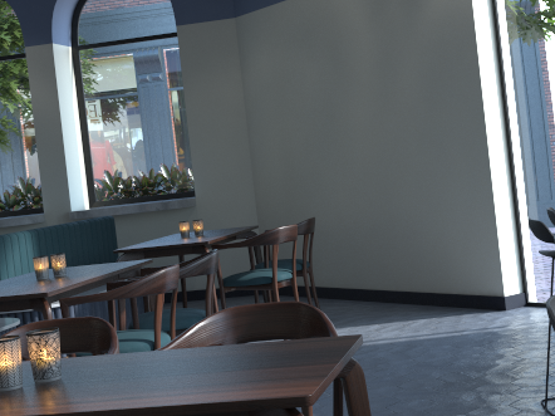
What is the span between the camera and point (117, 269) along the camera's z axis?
599 centimetres

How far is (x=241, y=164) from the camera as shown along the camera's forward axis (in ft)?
35.3

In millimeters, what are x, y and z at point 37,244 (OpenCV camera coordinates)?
(-1745, 263, 8155)

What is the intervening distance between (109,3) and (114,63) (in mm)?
623

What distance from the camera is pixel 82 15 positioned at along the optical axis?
1156 cm

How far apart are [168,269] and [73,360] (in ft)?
7.54

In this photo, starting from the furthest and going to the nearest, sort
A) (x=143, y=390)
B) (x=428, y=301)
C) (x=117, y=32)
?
(x=117, y=32), (x=428, y=301), (x=143, y=390)

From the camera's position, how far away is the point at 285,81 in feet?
33.1

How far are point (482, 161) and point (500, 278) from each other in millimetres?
851

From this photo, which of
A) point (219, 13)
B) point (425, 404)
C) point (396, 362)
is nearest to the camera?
point (425, 404)

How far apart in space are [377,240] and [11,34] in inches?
193

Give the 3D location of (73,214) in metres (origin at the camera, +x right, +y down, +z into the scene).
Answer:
(-1.98, 0.06, 10.91)

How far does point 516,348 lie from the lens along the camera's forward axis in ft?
21.2

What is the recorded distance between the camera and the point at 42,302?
16.9ft

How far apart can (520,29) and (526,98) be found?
1.61 feet

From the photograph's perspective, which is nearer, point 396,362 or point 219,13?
point 396,362

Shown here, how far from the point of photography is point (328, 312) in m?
8.98

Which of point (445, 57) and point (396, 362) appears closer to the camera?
point (396, 362)

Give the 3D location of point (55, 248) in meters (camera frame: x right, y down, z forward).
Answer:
(-1.67, 0.30, 8.46)

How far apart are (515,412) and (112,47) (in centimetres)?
756

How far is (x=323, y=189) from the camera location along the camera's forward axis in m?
9.76

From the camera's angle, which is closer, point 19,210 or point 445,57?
point 445,57

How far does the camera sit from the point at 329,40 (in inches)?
371
